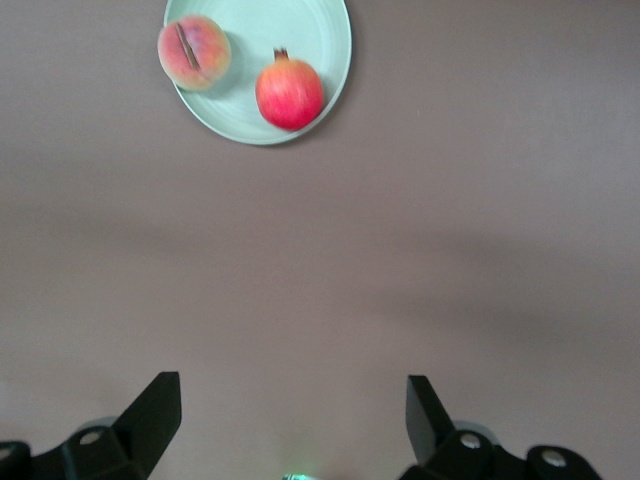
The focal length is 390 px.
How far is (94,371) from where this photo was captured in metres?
0.634

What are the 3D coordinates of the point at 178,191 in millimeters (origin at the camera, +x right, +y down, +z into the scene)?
(-201, -70, 540)

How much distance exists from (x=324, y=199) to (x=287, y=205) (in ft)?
0.170

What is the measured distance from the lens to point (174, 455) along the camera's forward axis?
2.196ft

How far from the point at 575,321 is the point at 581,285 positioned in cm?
5.5

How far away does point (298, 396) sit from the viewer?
2.014 feet

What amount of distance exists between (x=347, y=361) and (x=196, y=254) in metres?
0.277

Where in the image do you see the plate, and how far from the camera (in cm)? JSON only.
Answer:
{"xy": [270, 25], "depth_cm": 47.3}

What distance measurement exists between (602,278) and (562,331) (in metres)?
0.091

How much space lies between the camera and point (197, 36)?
420mm

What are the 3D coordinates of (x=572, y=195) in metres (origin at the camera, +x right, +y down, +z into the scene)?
(0.324, -0.060, 0.497)

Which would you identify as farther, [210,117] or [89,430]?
[210,117]

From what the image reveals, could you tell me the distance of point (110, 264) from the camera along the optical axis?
57.8 cm

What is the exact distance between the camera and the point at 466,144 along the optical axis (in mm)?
492

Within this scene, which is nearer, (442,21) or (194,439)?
(442,21)

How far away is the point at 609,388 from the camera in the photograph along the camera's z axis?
566 millimetres

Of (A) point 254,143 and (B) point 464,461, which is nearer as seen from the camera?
(B) point 464,461

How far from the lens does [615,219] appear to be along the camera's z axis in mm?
501
